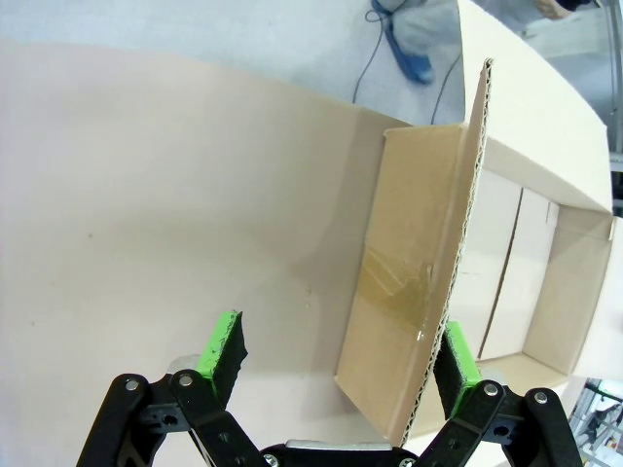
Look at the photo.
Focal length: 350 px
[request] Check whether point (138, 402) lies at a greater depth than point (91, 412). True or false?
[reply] False
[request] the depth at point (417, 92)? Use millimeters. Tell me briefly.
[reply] Depth: 1313 mm.
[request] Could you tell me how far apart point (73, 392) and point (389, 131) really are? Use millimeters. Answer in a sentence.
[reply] It comes to 379 mm.
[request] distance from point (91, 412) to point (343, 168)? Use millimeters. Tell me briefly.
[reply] ~327 mm
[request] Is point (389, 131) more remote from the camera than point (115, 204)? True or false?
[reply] True
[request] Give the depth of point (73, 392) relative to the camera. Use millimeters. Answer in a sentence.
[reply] Point (73, 392) sits about 247 mm away.
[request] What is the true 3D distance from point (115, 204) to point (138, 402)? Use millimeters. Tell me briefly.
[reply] 201 mm
